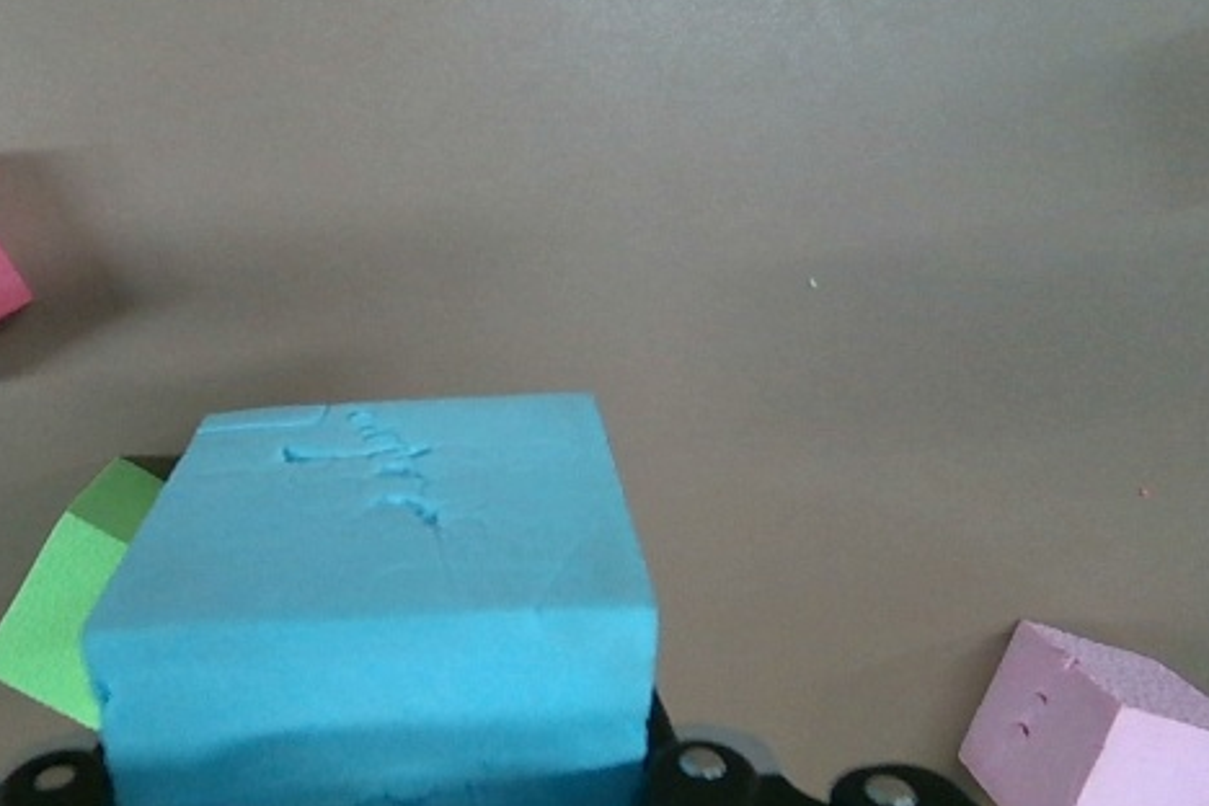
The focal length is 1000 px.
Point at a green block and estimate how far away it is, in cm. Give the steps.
Pixel: (32, 652)
Opposite edges: (34, 699), (147, 473)
Span in the image = √((147 - 34)² + (699 - 473)²) = 253 px
Real span ≈ 7.9 cm
Distance from the camera = focal length · real span / span in the image = 1000 · 7.9 / 253 = 31.2 cm
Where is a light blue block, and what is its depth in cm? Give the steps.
Pixel: (370, 634)
Opposite edges: (86, 653), (654, 653)
Span in the image = 654 - 86 = 568 px
Real span ≈ 6.0 cm
Distance from the camera = focal length · real span / span in the image = 1000 · 6.0 / 568 = 10.6 cm
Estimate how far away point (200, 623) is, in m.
0.103
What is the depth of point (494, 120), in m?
0.345
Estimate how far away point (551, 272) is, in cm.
35.4
